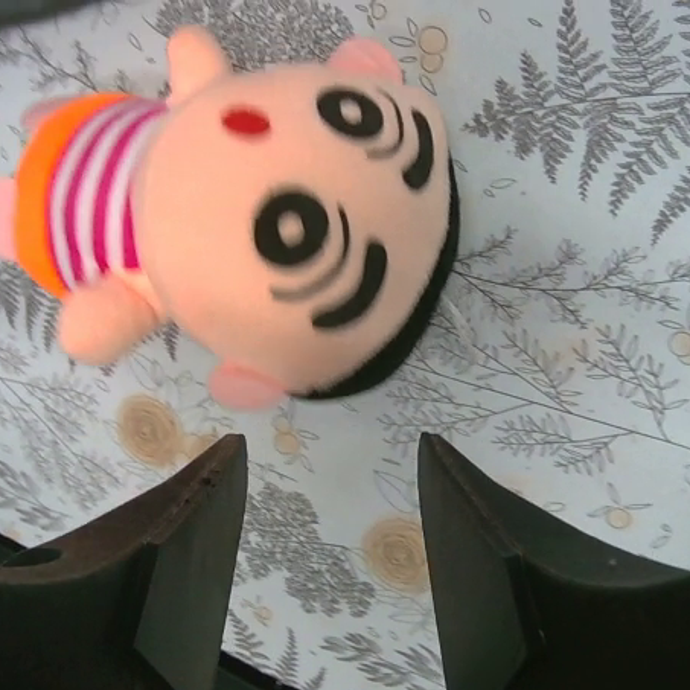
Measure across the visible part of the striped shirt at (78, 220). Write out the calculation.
True span ≈ 7.6 cm
Endpoints: (66, 291), (100, 95)
Span in pixels = √((100 − 66)² + (291 − 95)²) = 199 px
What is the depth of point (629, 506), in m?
0.247
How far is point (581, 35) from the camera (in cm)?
21.1
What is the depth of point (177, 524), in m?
0.089
